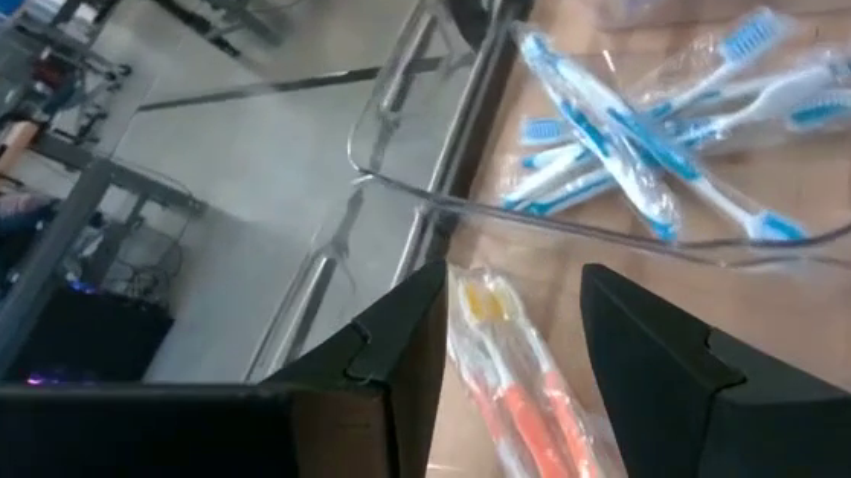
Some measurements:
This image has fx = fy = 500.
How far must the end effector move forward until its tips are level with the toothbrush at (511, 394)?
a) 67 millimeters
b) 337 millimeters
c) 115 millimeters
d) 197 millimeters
c
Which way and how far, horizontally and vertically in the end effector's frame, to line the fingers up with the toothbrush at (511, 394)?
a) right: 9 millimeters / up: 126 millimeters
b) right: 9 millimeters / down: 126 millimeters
b
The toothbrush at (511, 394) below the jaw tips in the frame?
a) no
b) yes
b
